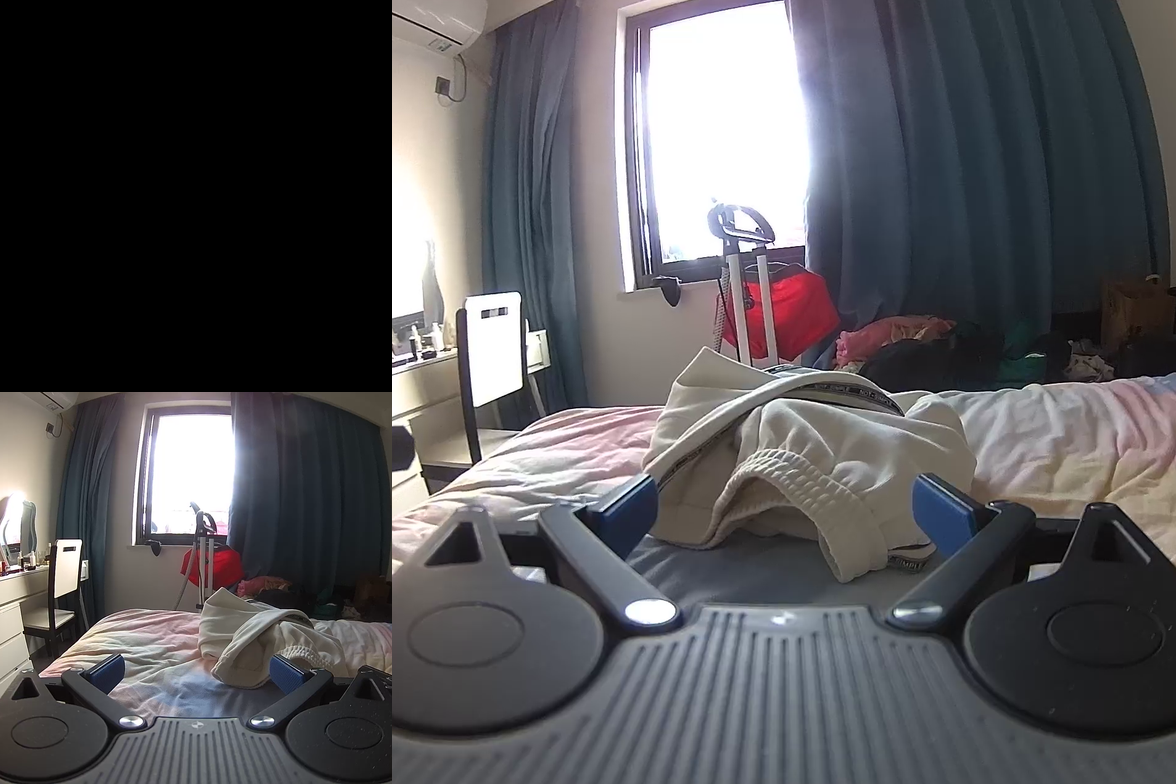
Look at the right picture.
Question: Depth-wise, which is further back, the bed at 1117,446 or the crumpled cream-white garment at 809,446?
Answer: bed

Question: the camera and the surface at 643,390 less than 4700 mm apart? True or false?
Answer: True.

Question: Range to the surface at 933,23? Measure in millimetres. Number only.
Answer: 1286

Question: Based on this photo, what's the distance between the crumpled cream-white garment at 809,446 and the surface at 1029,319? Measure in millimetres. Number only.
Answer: 1507

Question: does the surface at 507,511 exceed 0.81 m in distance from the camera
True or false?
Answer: False.

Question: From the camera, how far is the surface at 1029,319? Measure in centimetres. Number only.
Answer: 152.9

